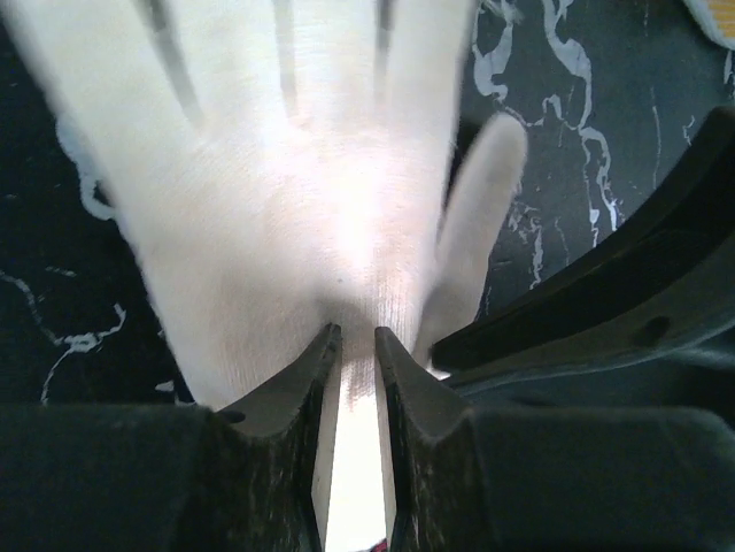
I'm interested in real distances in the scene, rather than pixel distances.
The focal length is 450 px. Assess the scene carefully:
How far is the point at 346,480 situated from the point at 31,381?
0.10m

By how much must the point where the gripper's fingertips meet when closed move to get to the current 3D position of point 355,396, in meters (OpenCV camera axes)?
(0.000, 0.022, 0.007)

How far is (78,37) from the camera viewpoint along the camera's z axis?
10.2 cm

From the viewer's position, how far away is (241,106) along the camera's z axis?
12.0cm

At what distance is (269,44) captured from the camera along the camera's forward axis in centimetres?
12.0

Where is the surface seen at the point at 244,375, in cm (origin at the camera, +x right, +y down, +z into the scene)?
(-3.5, 2.9, 13.6)

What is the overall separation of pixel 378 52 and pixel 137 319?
105 mm

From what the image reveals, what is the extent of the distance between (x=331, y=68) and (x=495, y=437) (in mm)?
124

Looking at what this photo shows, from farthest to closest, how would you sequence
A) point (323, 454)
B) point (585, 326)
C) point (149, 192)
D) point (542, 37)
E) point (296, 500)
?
point (542, 37) > point (585, 326) > point (149, 192) > point (323, 454) > point (296, 500)

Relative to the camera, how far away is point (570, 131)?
0.19 metres

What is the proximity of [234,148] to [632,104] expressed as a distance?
0.19 m

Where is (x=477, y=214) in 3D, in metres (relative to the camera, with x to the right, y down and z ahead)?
(0.045, -0.025, 0.170)

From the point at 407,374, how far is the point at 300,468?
41 millimetres

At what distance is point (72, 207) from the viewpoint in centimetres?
10.8

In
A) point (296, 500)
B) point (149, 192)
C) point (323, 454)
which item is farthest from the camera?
point (149, 192)

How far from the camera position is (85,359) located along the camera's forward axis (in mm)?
117

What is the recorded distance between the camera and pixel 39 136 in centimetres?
10.2

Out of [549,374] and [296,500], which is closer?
[296,500]

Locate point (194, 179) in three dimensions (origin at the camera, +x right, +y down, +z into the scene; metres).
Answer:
(-0.044, -0.027, 0.119)

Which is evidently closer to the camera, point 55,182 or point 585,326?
point 55,182

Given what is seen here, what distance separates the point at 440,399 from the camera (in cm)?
8.5

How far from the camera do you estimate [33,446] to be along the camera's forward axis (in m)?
0.03

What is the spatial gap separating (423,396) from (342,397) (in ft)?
0.24

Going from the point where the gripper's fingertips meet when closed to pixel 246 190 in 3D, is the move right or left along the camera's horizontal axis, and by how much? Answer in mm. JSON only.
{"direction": "left", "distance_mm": 31}

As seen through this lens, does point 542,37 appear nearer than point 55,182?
No

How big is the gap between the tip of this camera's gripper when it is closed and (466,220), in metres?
0.06

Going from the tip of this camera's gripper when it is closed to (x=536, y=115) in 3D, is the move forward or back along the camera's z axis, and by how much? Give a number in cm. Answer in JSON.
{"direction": "forward", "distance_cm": 3.0}
